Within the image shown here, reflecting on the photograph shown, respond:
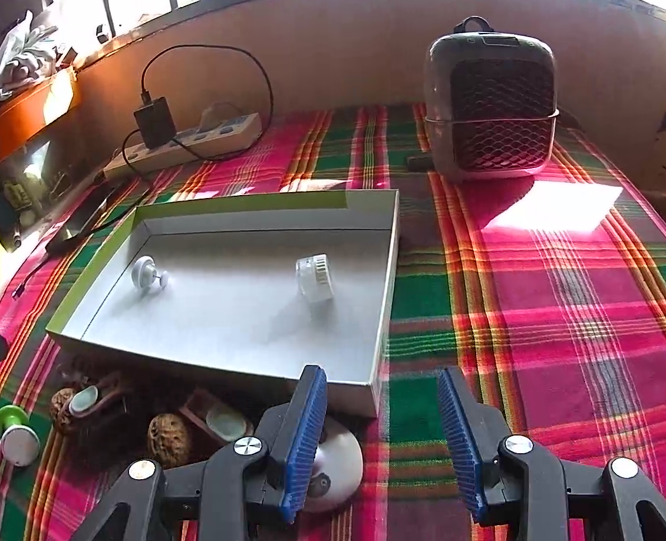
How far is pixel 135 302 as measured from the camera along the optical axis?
0.258 m

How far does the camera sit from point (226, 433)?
0.149 m

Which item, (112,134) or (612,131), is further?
(112,134)

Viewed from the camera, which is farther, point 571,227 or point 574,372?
point 571,227

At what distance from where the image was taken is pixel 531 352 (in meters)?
0.172

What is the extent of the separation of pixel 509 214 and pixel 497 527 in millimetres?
227

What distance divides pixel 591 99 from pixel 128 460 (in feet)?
2.213

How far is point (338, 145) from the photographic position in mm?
401

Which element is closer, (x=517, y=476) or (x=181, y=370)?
(x=517, y=476)

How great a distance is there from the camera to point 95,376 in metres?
0.194

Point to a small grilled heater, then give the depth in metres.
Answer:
(491, 108), 0.247 metres

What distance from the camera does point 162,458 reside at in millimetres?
144

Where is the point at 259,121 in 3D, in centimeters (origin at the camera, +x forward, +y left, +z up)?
(47.0, 10.7, 20.6)

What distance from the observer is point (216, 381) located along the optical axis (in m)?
0.169

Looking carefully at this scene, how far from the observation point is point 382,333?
0.576 ft

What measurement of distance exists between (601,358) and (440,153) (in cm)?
20.6

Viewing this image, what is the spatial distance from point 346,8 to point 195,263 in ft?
1.287

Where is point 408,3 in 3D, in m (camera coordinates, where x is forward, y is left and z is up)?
(0.383, -0.088, 0.360)
